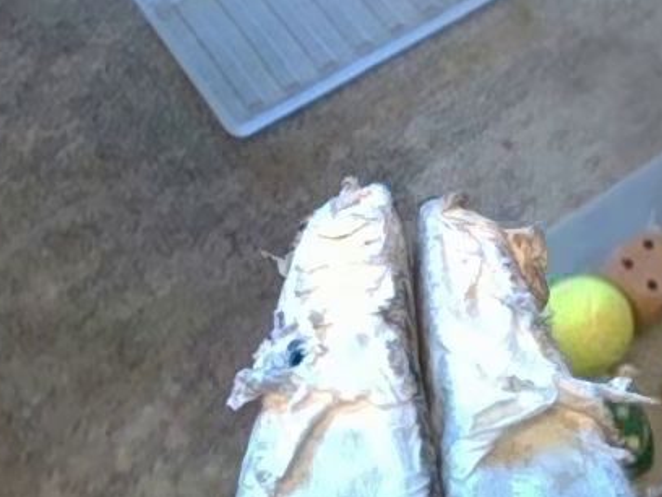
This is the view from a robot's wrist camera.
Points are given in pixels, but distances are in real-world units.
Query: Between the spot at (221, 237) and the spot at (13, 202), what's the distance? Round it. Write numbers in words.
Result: seventeen centimetres
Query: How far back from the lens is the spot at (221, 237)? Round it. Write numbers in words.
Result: seventy-eight centimetres
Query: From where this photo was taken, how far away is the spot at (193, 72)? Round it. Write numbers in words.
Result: eighty-four centimetres
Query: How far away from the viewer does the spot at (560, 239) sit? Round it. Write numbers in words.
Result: seventy-one centimetres
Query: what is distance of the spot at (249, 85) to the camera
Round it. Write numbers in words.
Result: eighty-four centimetres
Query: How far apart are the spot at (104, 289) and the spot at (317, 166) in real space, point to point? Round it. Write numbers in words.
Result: nineteen centimetres
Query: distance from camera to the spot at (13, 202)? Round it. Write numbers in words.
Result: eighty centimetres
